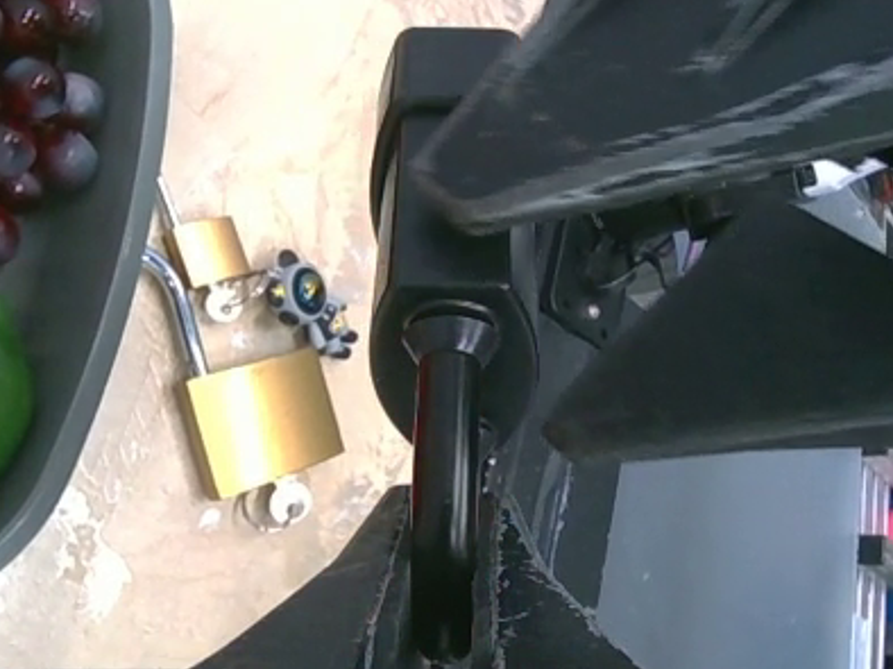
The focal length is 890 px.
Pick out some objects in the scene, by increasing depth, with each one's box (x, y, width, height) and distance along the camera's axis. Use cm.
1. brass padlock: [143, 247, 202, 252]; 36.4 cm
2. brass padlock: [159, 179, 95, 143]; 36.4 cm
3. small blue figurine: [265, 249, 93, 112]; 38.3 cm

